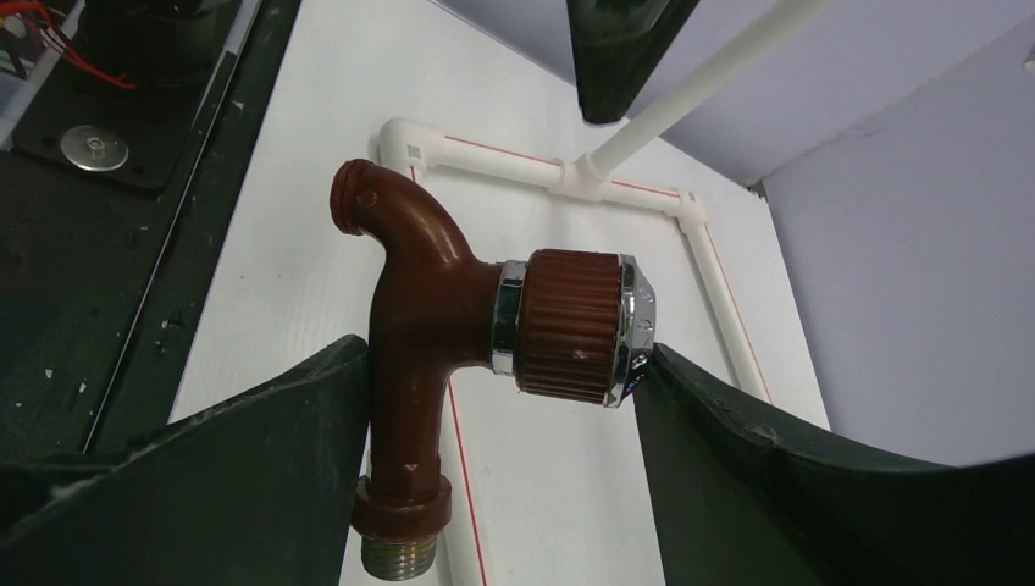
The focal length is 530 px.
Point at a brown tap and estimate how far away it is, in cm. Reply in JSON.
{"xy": [541, 320], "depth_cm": 11.7}
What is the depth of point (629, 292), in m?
0.116
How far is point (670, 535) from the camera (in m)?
0.113
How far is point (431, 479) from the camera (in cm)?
13.4
